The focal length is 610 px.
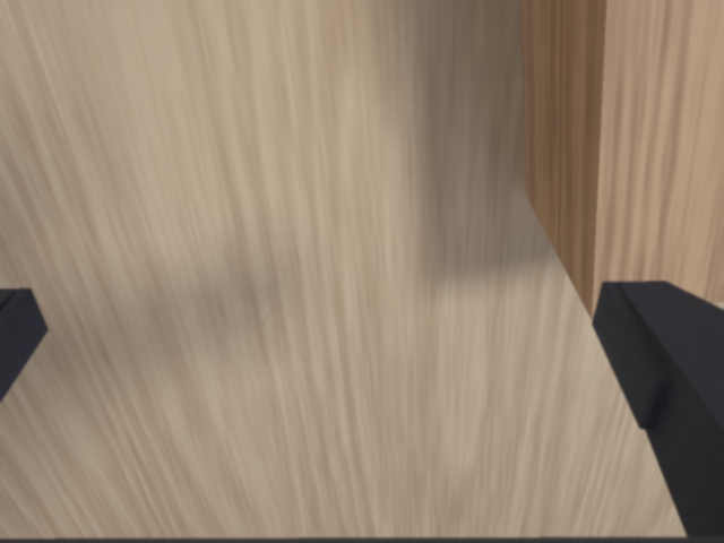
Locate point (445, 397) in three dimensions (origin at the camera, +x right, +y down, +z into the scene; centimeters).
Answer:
(4.2, 6.4, 30.9)

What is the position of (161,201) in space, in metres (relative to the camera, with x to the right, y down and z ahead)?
(-0.080, -0.028, 0.243)

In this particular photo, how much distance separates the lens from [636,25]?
0.435ft

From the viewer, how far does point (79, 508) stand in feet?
1.16

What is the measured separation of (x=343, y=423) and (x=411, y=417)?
36mm

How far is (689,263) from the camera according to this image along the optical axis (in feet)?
0.55

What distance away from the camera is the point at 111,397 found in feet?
1.00

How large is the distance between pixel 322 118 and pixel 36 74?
102mm

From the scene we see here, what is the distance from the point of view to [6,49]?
0.686 feet

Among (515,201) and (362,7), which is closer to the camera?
(362,7)

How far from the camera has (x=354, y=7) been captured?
20.4 centimetres

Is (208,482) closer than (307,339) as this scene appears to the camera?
No

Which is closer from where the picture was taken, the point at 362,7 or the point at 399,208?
the point at 362,7

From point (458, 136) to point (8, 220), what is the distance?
0.18 meters

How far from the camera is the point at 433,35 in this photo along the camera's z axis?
209 mm

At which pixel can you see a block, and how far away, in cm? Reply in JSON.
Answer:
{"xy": [627, 139], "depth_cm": 14.8}

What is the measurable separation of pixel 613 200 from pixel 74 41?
0.18m

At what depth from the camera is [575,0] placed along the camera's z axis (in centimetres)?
15.0
